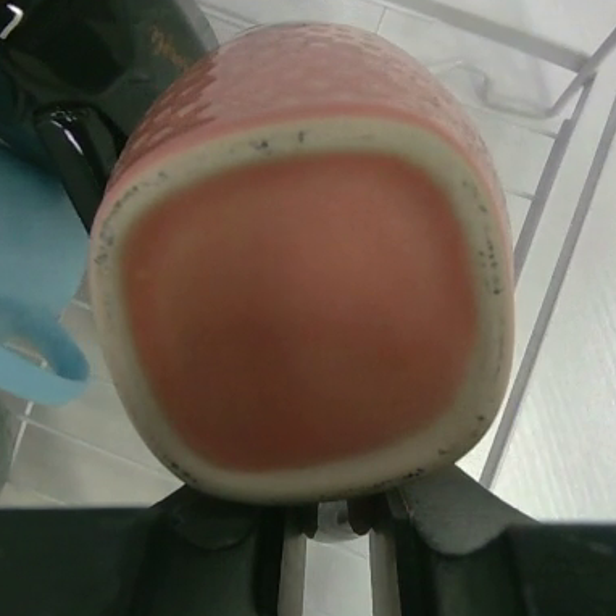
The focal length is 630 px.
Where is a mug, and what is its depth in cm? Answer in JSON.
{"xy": [302, 241], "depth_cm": 6.8}
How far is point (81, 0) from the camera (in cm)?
15.4
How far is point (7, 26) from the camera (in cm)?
14.8
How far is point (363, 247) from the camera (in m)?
0.069
